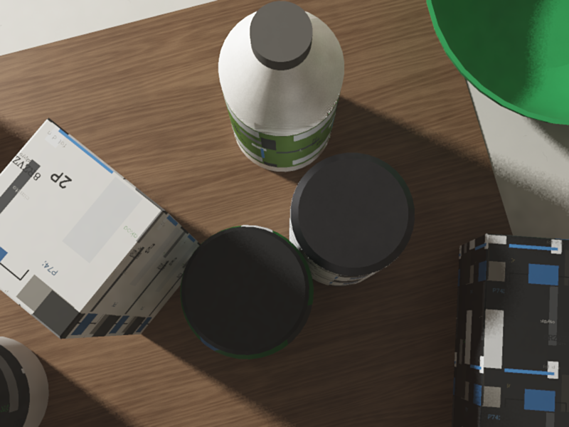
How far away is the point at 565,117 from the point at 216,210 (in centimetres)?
23.5

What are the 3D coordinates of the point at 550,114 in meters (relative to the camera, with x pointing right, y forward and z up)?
(0.170, 0.523, 0.063)

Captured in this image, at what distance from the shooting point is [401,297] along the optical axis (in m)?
0.54

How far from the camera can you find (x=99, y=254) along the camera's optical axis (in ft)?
1.16

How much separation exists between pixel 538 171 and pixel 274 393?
23.3cm

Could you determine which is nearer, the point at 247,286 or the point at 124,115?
the point at 247,286

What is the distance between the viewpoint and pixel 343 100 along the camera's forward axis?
563 mm

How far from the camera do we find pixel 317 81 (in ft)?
1.37

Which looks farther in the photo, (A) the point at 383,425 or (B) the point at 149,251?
(A) the point at 383,425

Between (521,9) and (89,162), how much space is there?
1.139ft

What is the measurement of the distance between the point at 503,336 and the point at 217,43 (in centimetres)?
27.5

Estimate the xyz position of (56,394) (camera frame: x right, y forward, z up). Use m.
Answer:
(-0.150, 0.536, -0.119)

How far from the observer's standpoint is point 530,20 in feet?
1.86

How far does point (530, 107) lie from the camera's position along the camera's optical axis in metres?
0.53

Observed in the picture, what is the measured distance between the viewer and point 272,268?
407 millimetres

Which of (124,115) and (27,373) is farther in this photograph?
(124,115)

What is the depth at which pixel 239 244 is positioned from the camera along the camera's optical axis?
1.340 feet
